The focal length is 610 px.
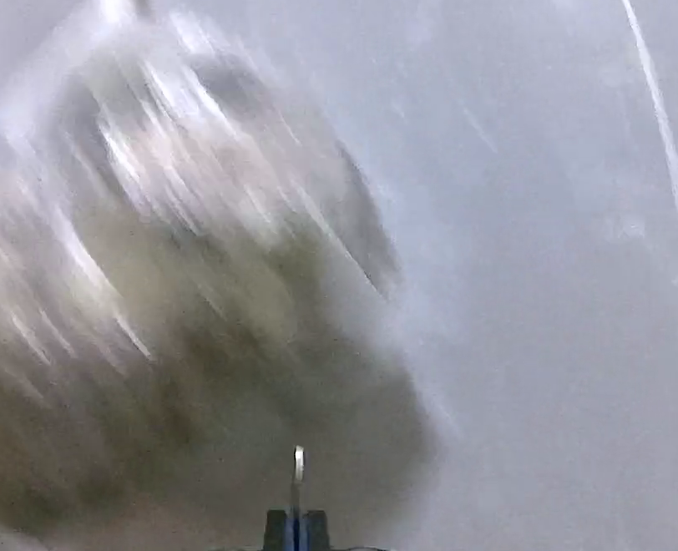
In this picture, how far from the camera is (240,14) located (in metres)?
0.31

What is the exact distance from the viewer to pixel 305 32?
29.9 cm

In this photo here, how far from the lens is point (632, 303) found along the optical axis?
24.7cm

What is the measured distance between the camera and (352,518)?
30.9cm

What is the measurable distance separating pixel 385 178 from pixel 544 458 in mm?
148

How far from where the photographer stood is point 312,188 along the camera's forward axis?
0.697ft

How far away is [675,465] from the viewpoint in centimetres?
24.1

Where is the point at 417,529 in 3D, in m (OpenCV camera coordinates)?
(0.041, 0.127, 0.296)

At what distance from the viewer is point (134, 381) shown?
0.20 m

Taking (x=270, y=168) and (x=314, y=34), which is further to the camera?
(x=314, y=34)

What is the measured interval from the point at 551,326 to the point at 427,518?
11.5 centimetres

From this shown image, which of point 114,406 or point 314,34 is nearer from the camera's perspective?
point 114,406

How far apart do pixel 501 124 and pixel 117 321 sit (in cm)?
18.0

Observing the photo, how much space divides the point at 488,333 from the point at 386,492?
0.320 feet

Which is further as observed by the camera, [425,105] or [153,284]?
[425,105]

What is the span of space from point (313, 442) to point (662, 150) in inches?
8.71

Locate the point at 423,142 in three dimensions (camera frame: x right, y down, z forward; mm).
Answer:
(39, -61, 280)

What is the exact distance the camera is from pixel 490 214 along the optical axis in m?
0.27

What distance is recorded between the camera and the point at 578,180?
25.4cm

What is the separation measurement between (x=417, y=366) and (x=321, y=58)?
15.7 cm

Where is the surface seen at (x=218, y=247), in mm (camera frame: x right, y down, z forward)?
(-39, -10, 201)
